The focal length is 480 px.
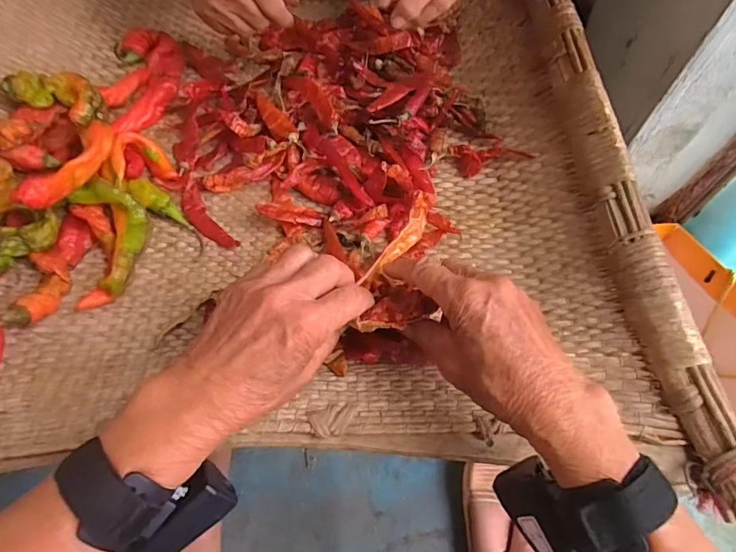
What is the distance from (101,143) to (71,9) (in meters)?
0.211

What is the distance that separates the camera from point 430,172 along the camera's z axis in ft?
1.554

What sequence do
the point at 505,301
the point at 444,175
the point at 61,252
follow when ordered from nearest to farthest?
the point at 505,301 < the point at 61,252 < the point at 444,175

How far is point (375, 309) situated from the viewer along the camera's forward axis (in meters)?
0.323

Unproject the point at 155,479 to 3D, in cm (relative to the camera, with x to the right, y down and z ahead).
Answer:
(-10.6, 10.2, 24.6)

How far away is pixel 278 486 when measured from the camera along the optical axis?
0.695 m

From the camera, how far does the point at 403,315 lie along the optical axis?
31.5 cm

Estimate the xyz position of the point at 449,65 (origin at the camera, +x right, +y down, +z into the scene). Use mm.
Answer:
(96, -245, 551)

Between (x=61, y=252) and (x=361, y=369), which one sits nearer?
(x=361, y=369)

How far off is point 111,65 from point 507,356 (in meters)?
0.517

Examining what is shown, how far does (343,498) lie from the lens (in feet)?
2.244

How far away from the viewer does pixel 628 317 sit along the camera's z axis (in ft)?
1.178

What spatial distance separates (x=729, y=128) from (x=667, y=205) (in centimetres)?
20.0

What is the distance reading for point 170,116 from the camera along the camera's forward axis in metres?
0.503

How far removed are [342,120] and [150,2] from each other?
0.301m

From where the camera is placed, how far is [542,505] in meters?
0.266

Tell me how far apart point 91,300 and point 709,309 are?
648mm

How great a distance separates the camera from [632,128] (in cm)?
70.3

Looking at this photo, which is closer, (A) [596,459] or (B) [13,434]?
(A) [596,459]

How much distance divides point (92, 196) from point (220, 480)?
269 mm

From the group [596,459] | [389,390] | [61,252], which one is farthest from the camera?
[61,252]

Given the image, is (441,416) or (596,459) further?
(441,416)

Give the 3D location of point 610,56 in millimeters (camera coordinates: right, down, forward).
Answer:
(391, -353, 744)
